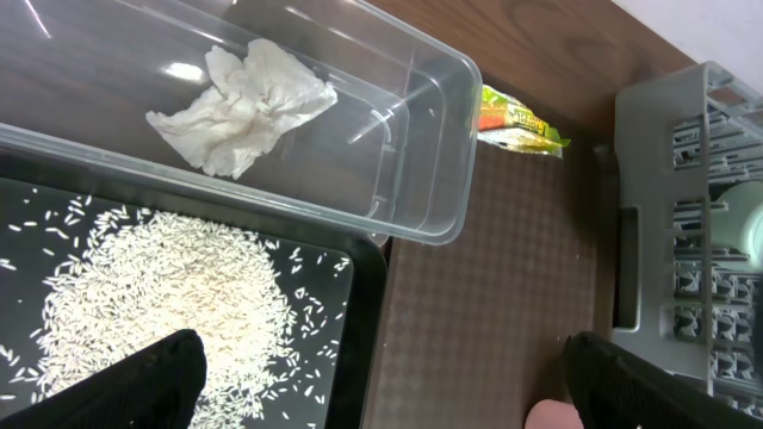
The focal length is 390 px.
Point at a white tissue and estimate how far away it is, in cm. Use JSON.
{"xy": [266, 95], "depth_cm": 27.2}
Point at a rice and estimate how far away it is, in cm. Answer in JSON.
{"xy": [173, 273], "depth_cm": 26.0}
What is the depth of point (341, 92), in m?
0.325
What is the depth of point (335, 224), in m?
0.229
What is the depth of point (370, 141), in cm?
33.6
